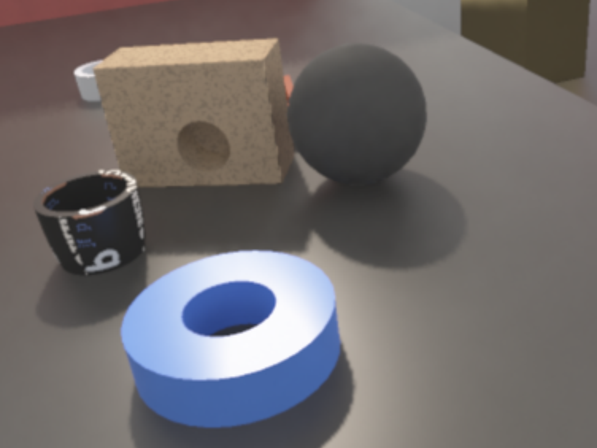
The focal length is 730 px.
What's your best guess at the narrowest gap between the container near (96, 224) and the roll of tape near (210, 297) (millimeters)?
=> 47 millimetres.
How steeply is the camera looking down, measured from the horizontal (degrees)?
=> 29°.
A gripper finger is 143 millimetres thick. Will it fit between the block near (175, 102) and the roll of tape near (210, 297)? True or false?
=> False.
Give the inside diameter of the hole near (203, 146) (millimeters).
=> 27 millimetres.
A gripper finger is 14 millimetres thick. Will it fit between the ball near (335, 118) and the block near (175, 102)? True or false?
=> False.
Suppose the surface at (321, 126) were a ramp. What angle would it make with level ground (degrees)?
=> 78°.
